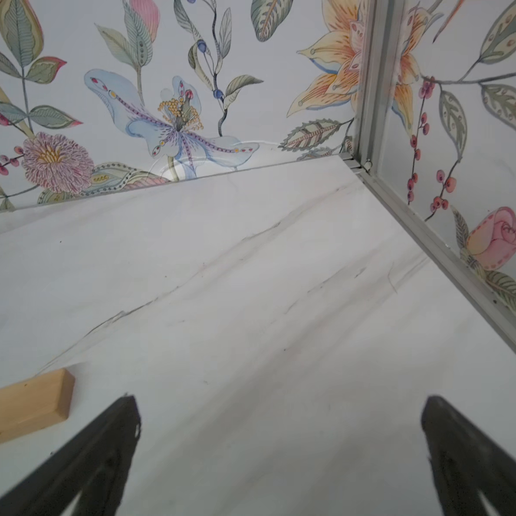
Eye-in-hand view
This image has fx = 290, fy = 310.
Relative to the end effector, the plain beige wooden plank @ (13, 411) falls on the left.
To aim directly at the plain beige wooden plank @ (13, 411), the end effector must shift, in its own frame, down.
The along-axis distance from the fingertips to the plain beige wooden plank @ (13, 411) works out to 2.2 inches.
